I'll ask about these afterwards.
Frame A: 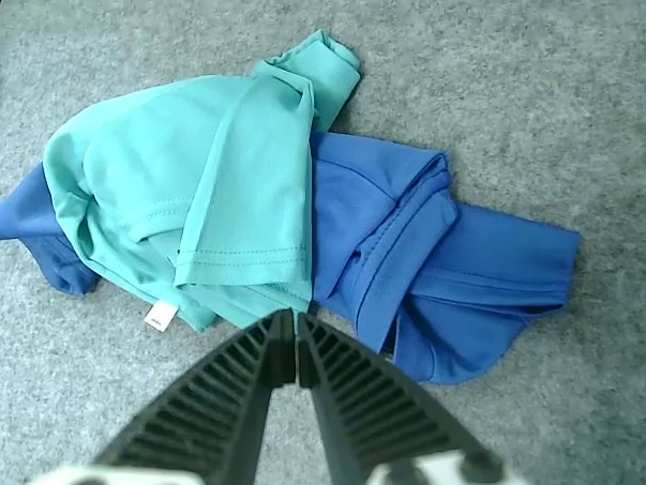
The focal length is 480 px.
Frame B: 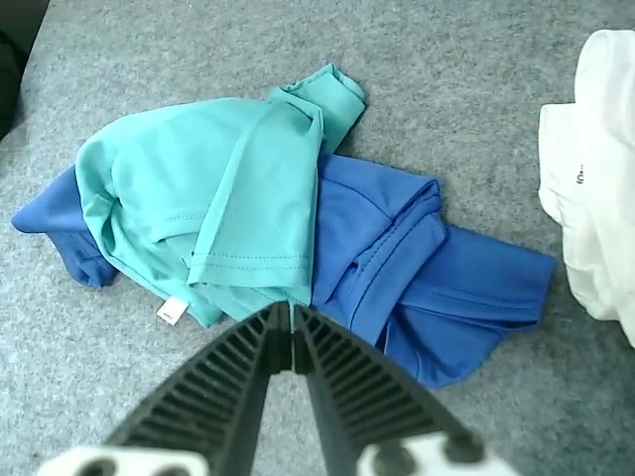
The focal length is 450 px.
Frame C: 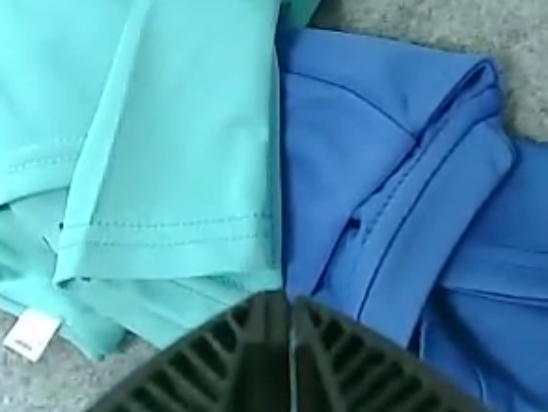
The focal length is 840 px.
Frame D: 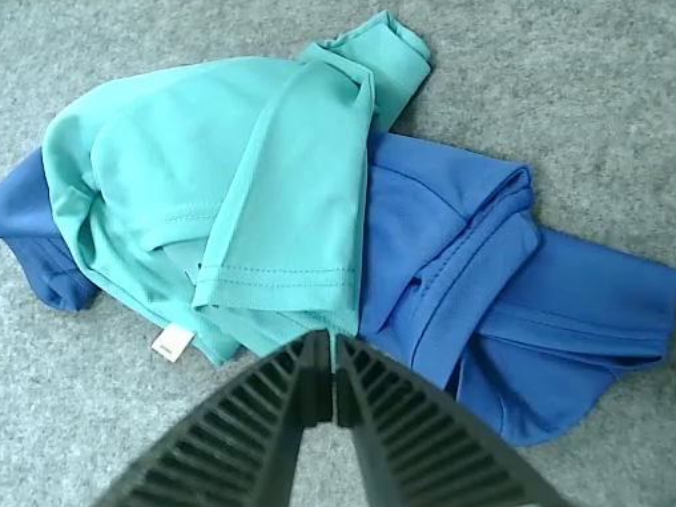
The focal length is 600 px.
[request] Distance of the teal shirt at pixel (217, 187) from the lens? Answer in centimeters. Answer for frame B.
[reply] 27 cm
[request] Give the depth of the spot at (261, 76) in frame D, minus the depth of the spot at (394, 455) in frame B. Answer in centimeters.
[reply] 22 cm
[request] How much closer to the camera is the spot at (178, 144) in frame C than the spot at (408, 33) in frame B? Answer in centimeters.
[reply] 5 cm
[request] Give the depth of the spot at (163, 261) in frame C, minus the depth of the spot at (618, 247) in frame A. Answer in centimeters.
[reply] 4 cm
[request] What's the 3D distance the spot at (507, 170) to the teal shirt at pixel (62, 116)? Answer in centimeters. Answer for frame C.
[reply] 15 cm
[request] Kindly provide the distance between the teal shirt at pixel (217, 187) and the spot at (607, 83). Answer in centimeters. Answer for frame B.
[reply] 22 cm
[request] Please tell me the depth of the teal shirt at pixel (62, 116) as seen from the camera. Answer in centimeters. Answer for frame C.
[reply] 29 cm
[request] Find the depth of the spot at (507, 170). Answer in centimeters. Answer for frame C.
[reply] 26 cm
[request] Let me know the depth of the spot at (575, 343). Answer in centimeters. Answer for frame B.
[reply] 23 cm
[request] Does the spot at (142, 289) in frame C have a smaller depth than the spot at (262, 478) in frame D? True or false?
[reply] false
